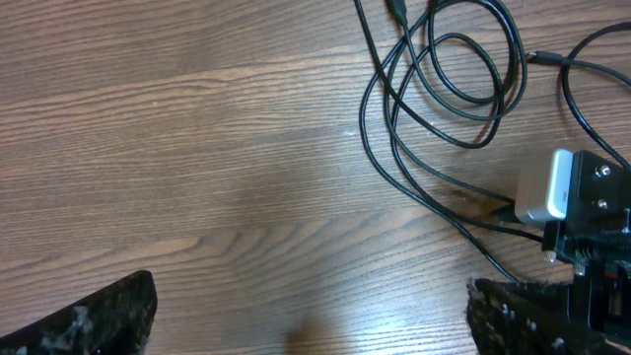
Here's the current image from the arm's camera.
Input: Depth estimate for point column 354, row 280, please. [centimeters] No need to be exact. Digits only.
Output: 32
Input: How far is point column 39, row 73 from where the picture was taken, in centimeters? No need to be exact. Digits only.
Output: 32
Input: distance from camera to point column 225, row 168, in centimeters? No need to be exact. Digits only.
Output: 32
